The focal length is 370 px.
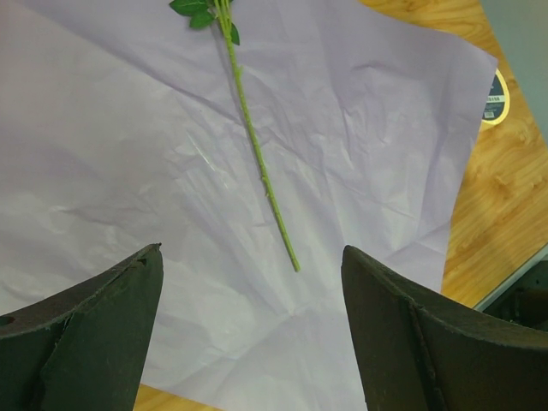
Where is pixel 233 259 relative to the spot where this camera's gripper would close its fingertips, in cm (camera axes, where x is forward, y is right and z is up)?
(22.3, -3.2, -3.6)

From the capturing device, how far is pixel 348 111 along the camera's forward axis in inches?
18.65

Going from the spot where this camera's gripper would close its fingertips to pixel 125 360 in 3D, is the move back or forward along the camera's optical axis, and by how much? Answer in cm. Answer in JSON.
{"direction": "back", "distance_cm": 4.6}

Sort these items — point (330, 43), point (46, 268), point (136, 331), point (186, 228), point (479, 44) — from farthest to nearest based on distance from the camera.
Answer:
point (479, 44) → point (330, 43) → point (186, 228) → point (46, 268) → point (136, 331)

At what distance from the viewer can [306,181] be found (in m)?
0.429

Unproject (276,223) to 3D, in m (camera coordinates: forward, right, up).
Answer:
(0.402, 0.002, -0.019)

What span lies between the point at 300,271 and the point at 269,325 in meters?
0.067

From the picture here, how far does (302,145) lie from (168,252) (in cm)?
19.8

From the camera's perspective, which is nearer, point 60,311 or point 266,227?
point 60,311

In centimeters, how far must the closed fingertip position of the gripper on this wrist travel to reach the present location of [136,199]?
22.6

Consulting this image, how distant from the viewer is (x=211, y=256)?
0.361 metres

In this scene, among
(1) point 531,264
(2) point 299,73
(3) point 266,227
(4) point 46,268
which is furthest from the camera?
(1) point 531,264

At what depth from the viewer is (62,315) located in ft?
0.246

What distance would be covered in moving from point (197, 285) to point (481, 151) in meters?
0.478

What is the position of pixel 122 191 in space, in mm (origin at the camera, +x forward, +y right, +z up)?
(335, -141, 13)

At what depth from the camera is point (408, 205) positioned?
48.1cm

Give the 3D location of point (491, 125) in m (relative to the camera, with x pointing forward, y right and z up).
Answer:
(0.542, 0.308, 0.114)

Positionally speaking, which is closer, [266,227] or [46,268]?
[46,268]

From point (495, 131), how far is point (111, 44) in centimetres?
56.8

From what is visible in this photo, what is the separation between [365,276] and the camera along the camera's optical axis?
0.120 m

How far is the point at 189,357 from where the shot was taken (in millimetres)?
330

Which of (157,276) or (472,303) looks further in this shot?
(472,303)

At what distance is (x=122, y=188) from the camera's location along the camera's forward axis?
1.104 ft

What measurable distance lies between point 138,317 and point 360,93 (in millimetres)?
441

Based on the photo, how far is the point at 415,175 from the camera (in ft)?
1.613

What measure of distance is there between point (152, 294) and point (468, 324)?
0.328ft

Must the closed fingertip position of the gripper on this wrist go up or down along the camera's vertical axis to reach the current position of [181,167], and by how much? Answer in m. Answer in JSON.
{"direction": "up", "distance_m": 0.057}
